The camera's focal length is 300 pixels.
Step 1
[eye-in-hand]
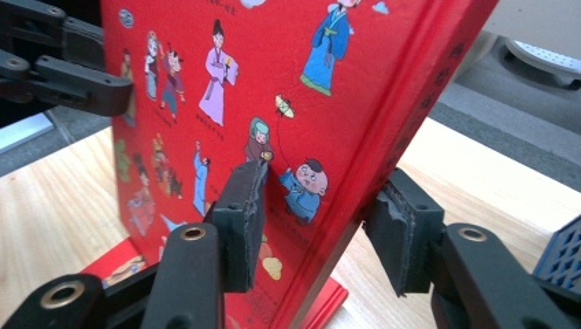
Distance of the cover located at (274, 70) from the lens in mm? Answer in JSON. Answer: {"estimate_mm": 82}
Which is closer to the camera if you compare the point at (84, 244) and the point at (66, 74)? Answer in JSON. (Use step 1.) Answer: {"estimate": "point at (66, 74)"}
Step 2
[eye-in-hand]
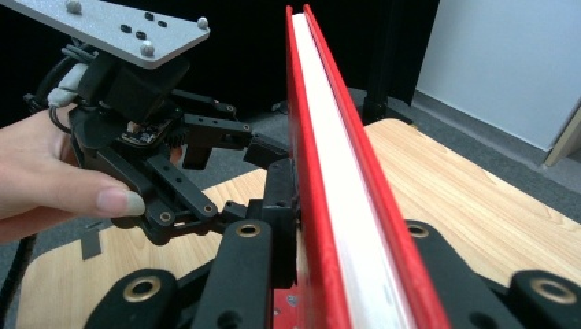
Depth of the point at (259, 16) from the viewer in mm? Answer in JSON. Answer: {"estimate_mm": 1262}
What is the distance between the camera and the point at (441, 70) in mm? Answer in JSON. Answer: {"estimate_mm": 1555}
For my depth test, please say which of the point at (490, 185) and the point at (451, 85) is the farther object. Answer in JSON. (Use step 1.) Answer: {"estimate": "point at (451, 85)"}
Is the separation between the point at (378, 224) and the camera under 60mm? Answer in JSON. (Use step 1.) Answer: {"estimate": false}
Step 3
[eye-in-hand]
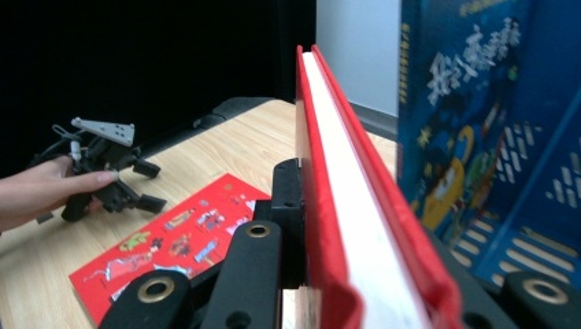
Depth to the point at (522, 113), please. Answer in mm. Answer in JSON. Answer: {"estimate_mm": 334}
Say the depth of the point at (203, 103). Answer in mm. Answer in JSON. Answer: {"estimate_mm": 1721}
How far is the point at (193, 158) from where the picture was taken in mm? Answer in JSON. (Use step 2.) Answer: {"estimate_mm": 221}
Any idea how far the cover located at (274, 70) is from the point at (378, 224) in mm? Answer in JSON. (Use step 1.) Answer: {"estimate_mm": 52}
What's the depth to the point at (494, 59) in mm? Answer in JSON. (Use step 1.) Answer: {"estimate_mm": 1652}
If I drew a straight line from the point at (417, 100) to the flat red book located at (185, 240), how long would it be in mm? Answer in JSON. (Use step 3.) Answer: {"estimate_mm": 313}
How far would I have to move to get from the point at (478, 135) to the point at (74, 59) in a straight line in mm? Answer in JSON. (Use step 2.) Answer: {"estimate_mm": 1720}
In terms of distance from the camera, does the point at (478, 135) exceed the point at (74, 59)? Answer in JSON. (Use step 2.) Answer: {"estimate": true}
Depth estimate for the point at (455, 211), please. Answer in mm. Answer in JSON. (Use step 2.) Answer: {"estimate_mm": 383}
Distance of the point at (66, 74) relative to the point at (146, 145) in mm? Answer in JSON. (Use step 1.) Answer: {"estimate_mm": 53}
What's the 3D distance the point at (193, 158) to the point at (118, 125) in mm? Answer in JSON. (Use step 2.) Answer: {"estimate_mm": 66}
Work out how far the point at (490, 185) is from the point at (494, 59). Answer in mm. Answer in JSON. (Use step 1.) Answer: {"estimate_mm": 1725}
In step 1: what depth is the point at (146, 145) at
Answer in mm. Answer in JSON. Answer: {"estimate_mm": 178}
